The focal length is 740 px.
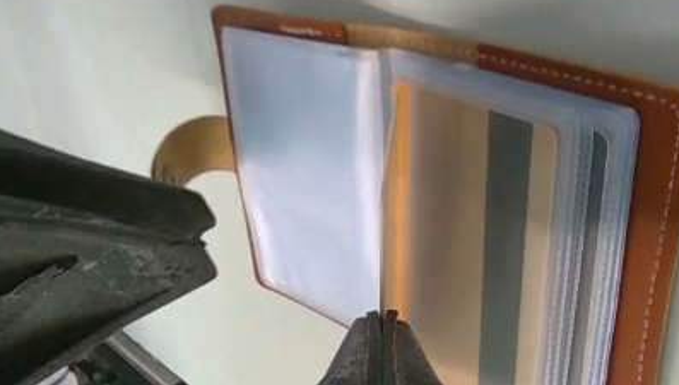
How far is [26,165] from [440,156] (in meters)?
0.12

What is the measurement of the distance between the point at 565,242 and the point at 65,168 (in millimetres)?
138

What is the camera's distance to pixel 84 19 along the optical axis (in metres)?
0.36

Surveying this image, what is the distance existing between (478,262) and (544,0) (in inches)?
2.48

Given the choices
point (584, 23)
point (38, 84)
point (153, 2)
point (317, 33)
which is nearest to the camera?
point (584, 23)

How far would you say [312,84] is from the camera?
219 millimetres

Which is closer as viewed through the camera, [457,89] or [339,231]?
[457,89]

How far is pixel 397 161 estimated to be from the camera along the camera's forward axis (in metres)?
0.20

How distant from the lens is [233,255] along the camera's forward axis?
1.055ft

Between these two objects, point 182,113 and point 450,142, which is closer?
point 450,142

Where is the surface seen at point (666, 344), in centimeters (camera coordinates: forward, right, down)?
(16.1, 7.4, 3.4)

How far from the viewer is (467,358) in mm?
195

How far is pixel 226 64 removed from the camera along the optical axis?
24.7 cm

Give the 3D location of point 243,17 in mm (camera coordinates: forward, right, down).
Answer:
(251, -31, -57)

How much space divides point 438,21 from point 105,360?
0.40m

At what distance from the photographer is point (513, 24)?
0.551 ft

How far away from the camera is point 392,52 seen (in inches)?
7.76

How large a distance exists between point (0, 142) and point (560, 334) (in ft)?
0.52

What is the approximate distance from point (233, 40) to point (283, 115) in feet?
0.10

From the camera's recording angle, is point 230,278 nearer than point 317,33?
No

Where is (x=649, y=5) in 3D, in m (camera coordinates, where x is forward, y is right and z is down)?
(0.142, 0.060, -0.036)

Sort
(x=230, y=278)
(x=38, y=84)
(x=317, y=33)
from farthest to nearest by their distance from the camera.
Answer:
(x=38, y=84), (x=230, y=278), (x=317, y=33)

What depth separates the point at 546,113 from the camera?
15.2 centimetres
